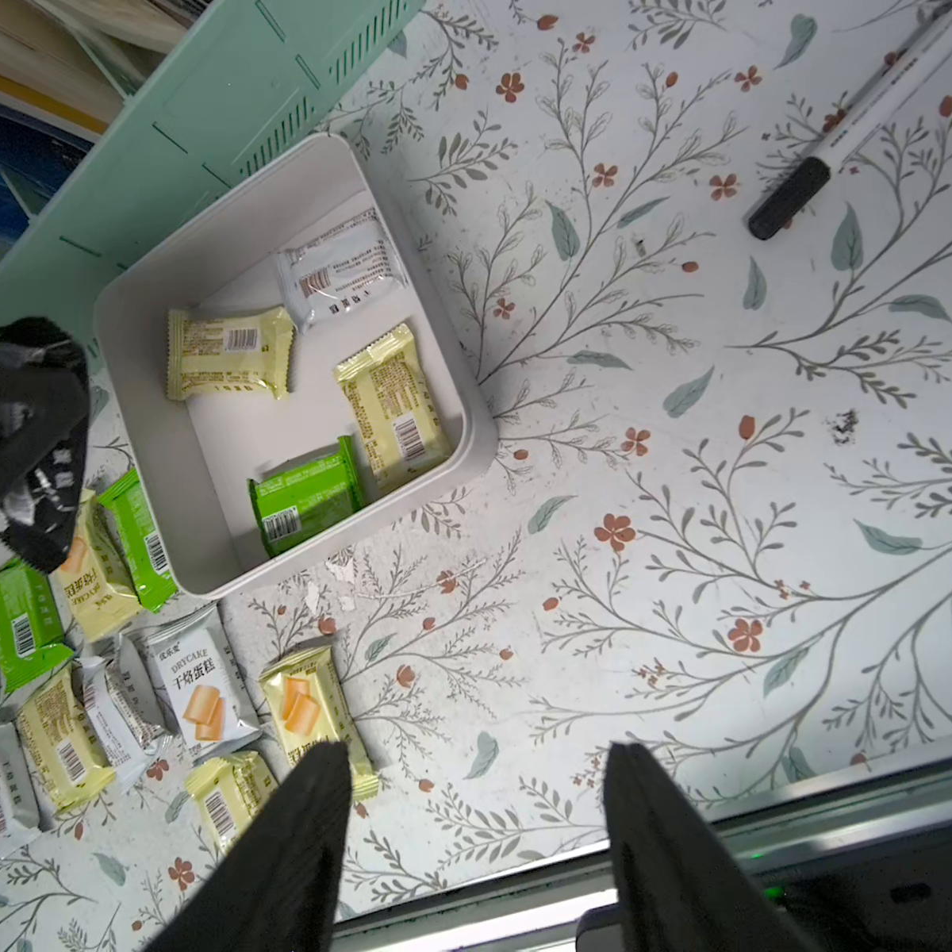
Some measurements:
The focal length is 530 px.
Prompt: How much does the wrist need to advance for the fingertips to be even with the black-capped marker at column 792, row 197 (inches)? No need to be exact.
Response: About 9 inches

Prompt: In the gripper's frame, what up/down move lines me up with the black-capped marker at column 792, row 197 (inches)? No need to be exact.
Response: Up 3 inches

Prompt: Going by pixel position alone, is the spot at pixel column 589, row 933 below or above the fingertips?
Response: Below

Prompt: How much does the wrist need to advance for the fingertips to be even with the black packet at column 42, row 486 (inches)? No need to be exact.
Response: About 4 inches

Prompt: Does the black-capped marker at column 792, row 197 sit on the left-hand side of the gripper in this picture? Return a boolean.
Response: False

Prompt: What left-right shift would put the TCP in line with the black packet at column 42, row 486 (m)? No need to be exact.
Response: Left 0.16 metres

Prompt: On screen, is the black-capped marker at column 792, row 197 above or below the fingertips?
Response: Above

